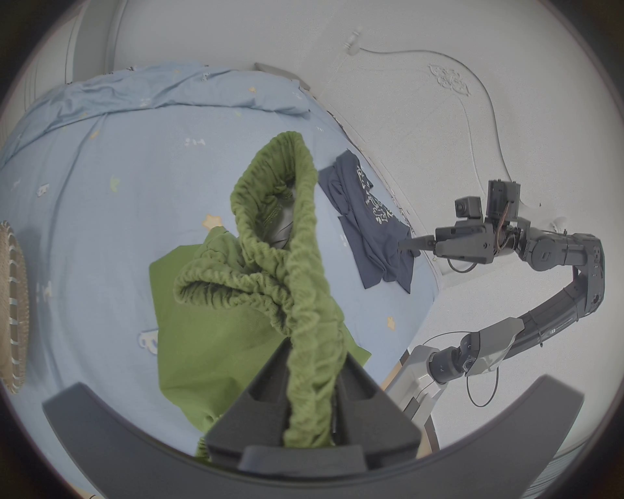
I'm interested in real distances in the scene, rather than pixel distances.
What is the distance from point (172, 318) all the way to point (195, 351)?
49mm

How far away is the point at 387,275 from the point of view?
430 millimetres

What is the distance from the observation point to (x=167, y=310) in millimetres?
162

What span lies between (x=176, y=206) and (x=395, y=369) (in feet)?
1.91

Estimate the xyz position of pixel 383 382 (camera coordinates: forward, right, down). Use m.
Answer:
(0.296, 0.158, 0.295)

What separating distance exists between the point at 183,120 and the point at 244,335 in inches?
21.63

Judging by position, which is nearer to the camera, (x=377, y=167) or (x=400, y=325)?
(x=400, y=325)

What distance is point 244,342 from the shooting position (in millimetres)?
192

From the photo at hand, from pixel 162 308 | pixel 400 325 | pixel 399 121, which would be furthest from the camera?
pixel 399 121

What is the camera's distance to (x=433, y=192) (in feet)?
1.94

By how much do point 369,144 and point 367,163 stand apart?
0.13m

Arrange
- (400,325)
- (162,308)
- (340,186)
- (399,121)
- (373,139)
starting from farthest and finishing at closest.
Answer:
1. (373,139)
2. (399,121)
3. (340,186)
4. (400,325)
5. (162,308)

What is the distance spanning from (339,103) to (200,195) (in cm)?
101.9

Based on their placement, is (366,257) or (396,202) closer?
(366,257)

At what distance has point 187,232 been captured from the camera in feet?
0.77

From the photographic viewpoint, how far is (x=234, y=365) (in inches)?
6.86

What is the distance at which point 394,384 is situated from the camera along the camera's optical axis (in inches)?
12.20

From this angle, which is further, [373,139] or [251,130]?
[373,139]

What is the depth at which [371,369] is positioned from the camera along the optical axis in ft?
0.97

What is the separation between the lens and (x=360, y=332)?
0.32 m

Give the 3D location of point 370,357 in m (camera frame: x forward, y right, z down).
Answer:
(0.307, 0.125, 0.227)

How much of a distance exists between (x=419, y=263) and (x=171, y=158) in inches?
31.88

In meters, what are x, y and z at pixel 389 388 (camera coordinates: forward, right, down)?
(0.302, 0.181, 0.324)
